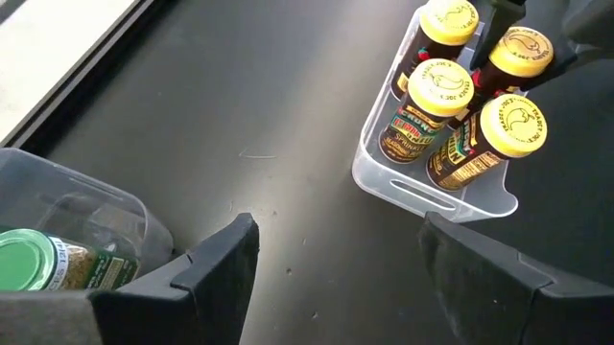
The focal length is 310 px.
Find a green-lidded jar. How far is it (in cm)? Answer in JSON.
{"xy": [48, 263], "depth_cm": 17.5}
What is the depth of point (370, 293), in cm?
29.1
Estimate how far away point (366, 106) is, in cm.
36.3
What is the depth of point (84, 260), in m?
0.20
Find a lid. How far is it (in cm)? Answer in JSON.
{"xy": [523, 52], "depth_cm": 25.6}
